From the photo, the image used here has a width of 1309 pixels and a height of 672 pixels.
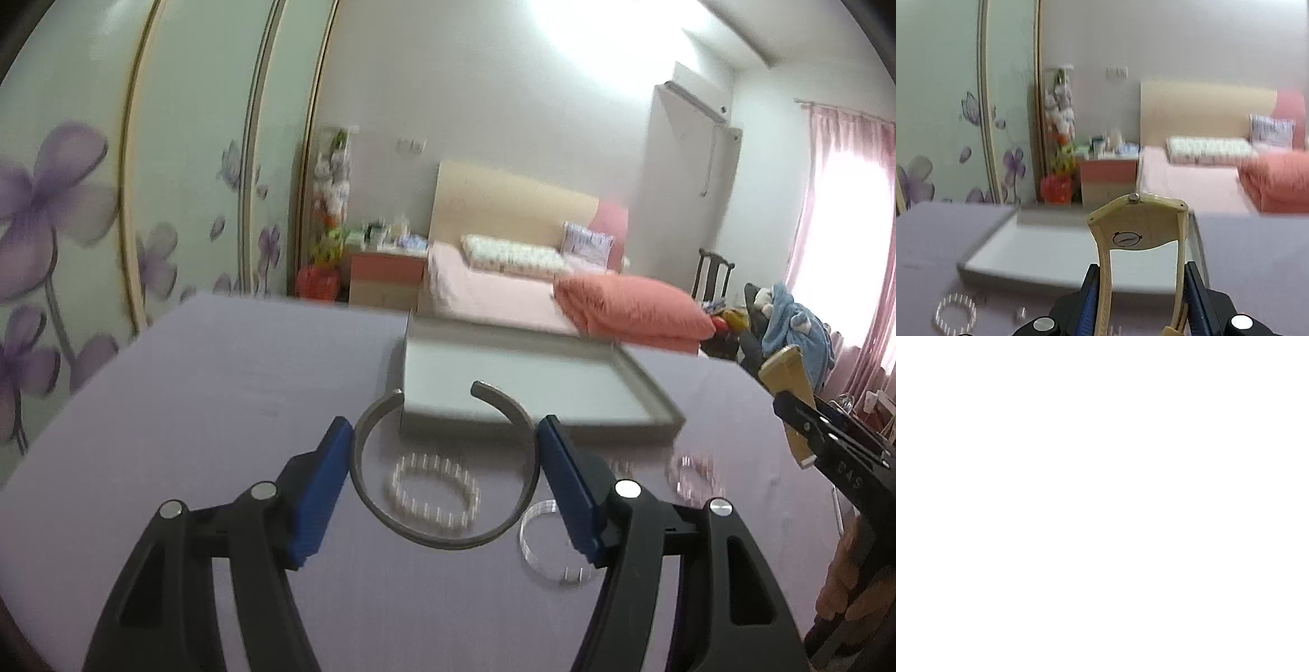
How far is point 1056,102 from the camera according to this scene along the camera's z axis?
2.203m

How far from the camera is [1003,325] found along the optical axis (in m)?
0.265

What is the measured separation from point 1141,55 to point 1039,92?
911 mm

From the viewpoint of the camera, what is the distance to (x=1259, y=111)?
204.5 centimetres

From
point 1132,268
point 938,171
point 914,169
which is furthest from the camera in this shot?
point 938,171

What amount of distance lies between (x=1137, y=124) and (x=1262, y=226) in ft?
6.422

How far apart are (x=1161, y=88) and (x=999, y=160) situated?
4.490 feet

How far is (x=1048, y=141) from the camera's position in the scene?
236.3 centimetres

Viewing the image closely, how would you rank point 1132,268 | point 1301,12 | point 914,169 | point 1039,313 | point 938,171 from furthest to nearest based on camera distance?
point 1301,12 > point 938,171 > point 914,169 > point 1132,268 > point 1039,313

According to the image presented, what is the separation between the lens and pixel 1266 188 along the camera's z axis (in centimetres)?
110.2

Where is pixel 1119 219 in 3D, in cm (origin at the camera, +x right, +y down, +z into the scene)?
(0.7, 2.3, 12.4)

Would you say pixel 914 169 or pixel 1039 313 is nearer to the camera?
pixel 1039 313

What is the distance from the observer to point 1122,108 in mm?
2325

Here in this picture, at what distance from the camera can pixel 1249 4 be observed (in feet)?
6.157

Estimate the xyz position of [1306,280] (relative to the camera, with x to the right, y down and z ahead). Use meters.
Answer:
(0.275, 0.150, 0.279)

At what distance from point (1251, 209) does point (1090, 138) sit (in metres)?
1.568

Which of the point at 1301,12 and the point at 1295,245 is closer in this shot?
the point at 1295,245

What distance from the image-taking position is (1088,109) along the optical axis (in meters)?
2.375

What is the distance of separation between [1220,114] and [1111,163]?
0.991m

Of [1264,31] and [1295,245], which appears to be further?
[1264,31]

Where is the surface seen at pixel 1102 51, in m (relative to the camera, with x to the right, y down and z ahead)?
(-0.026, -0.998, 2.227)

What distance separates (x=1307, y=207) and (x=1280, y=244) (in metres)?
0.916

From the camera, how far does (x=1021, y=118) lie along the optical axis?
2094mm
